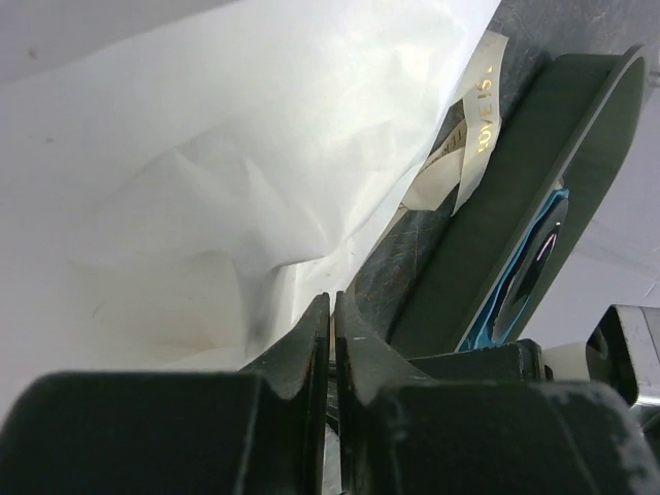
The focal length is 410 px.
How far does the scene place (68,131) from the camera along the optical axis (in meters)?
0.117

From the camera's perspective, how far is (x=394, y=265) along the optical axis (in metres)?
0.311

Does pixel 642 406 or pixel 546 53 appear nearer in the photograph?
pixel 642 406

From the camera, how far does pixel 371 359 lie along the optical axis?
0.085 meters

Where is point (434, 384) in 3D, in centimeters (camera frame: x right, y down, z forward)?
(0.8, 1.1, 3.3)

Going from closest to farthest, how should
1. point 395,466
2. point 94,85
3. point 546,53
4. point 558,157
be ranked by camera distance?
point 395,466 < point 94,85 < point 558,157 < point 546,53

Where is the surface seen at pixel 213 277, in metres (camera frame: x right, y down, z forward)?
(-0.052, 0.012, 0.171)

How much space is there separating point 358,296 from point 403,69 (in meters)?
0.165

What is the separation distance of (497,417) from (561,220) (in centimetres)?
41.6

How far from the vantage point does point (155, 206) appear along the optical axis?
5.69 inches

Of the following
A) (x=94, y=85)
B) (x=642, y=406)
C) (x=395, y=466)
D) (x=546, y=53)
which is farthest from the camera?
(x=546, y=53)

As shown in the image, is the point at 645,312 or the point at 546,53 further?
the point at 546,53

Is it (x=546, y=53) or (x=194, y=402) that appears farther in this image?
(x=546, y=53)

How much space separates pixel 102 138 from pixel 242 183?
5.0 cm

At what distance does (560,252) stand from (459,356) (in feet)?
1.215

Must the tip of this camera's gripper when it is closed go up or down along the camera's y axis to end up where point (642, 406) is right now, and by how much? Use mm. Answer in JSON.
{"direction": "down", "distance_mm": 38}

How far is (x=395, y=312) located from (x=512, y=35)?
22.9cm

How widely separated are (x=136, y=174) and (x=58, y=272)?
0.138 ft

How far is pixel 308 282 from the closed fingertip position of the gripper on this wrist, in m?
0.050

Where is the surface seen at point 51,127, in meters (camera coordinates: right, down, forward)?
(-0.081, -0.035, 0.114)

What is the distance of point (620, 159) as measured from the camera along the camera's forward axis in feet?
1.528

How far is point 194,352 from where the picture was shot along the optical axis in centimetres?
18.7

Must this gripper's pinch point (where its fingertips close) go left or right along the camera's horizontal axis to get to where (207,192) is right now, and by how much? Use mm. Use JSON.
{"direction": "left", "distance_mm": 47}

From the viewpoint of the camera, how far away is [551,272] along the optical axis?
500mm

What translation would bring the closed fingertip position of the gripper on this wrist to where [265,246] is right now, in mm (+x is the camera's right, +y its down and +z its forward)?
(-29, -20, 27)

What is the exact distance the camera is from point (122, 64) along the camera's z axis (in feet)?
0.389

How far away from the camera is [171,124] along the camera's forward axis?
0.135 meters
